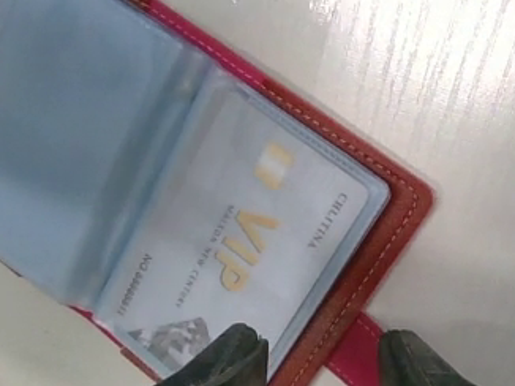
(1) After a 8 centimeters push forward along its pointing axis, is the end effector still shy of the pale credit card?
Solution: no
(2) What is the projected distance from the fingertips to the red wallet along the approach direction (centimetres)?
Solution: 4.0
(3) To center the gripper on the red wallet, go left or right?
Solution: right
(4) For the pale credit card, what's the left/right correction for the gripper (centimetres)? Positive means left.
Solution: 2.0
